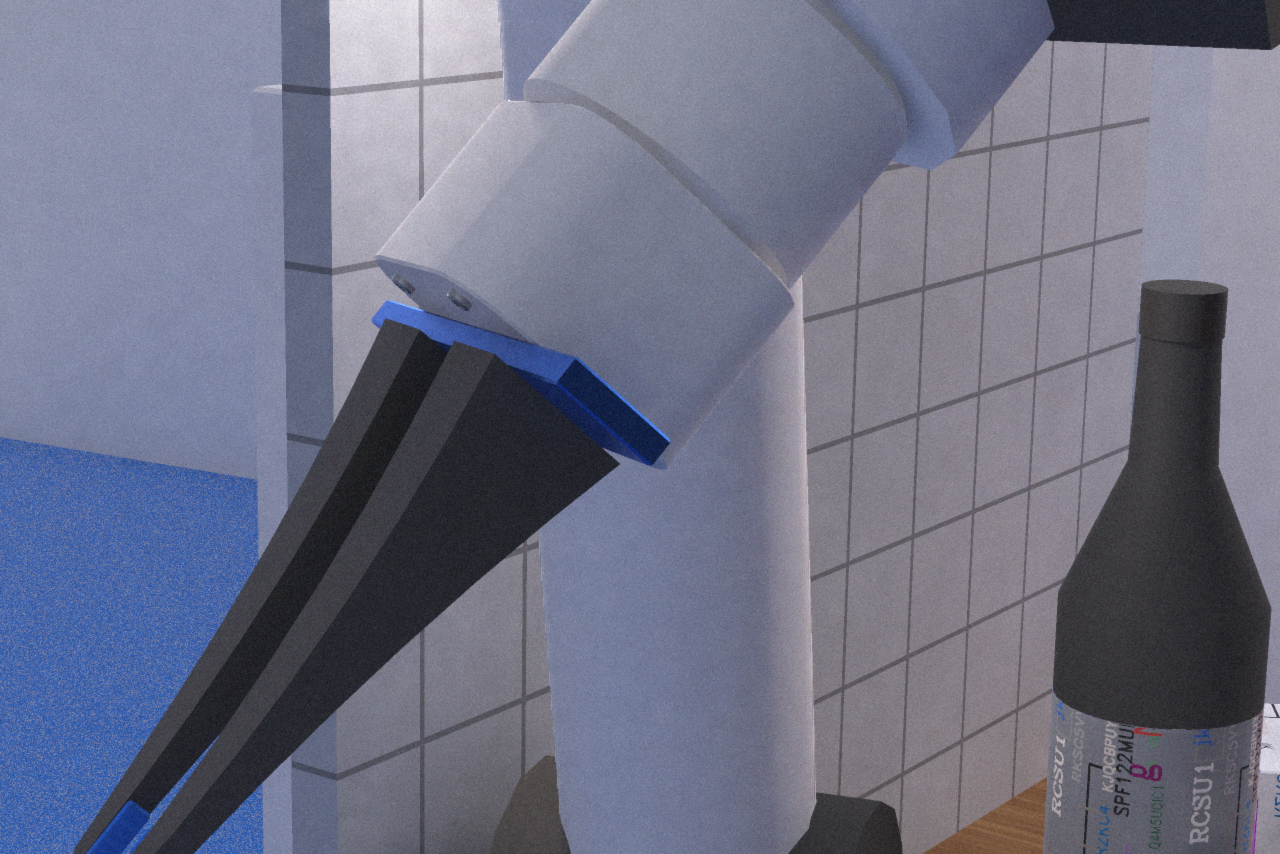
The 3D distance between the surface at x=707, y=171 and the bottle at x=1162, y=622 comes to 47.7 cm.
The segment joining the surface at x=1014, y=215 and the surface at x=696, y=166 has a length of 71.4 cm.
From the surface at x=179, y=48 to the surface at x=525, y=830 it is 461.5 cm.
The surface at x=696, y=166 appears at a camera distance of 46.5 cm.
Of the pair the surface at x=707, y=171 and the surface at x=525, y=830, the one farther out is the surface at x=525, y=830.
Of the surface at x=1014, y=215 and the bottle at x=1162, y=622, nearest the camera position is the bottle at x=1162, y=622.
